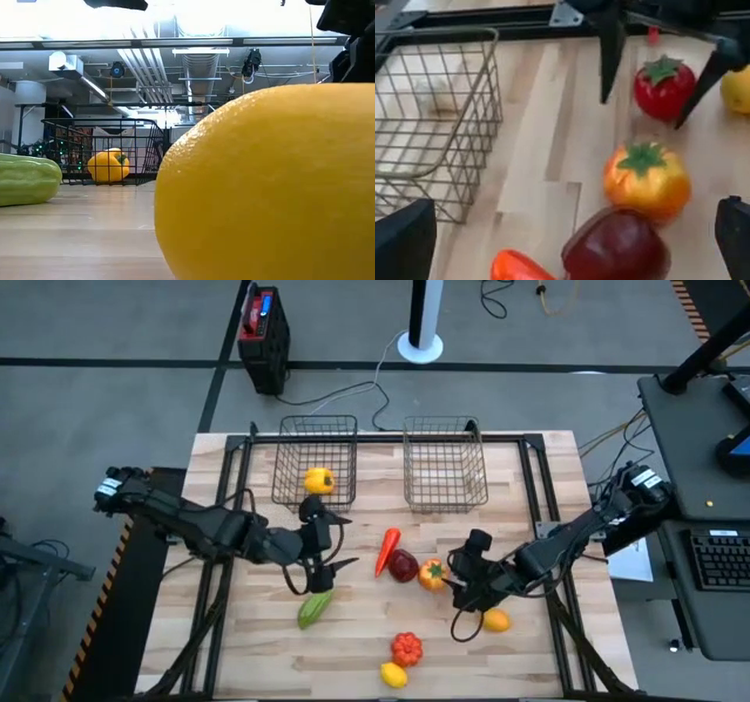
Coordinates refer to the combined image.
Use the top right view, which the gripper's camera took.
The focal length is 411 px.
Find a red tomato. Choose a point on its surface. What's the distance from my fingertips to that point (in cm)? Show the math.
Where the fingertips would meet: pixel (579, 216), depth ~ 11.0 cm
Red tomato: pixel (667, 87), depth ~ 44.9 cm
Forward = object depth - fingertip depth = 44.9 - 11.0 = 33.9 cm
Right of the fingertips ~ 12.8 cm
Down from the fingertips ~ -8.2 cm
Total distance = sqrt(forward**2 + right**2 + down**2) = sqrt(33.9**2 + 12.8**2 + (-8.2)**2) = 37.2 cm
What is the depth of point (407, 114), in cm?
57.9
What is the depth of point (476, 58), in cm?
64.5
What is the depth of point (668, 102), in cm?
45.4
